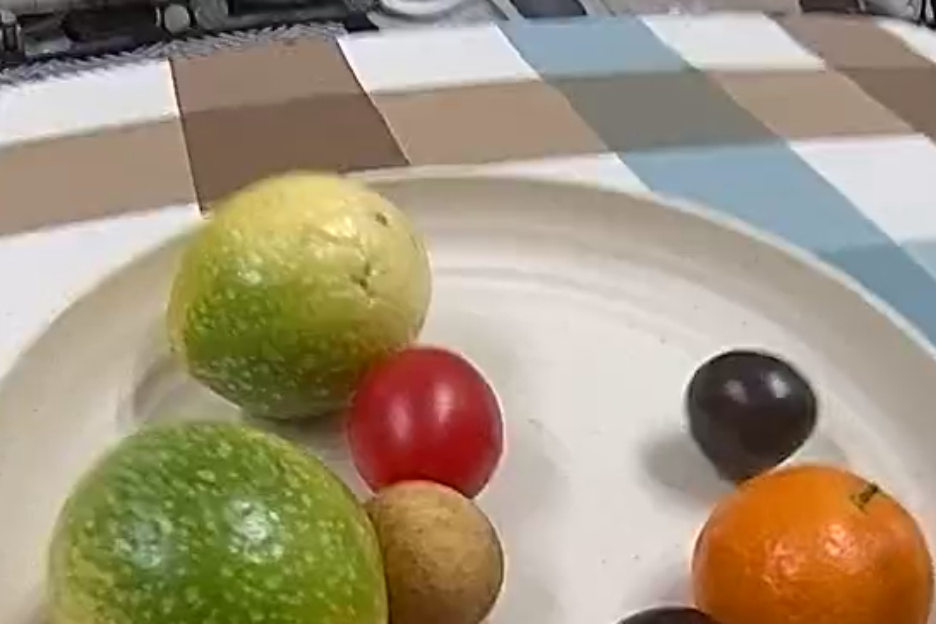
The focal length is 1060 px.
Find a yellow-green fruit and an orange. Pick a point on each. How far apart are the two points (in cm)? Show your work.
Yellow-green fruit: pixel (302, 278), depth ≈ 21.6 cm
Orange: pixel (816, 564), depth ≈ 17.8 cm
Difference across the image ≈ 11.1 cm
Depth difference = 21.6 - 17.8 = 3.8 cm
Distance = √(difference across the image² + depth difference²) = √(11.1² + 3.8²) = 11.7 cm
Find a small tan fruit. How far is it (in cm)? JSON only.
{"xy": [444, 564], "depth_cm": 18.8}
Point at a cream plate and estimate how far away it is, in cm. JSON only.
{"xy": [587, 300], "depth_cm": 28.2}
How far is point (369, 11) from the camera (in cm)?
200.1
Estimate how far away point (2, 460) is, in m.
0.205
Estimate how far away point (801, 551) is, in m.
0.180
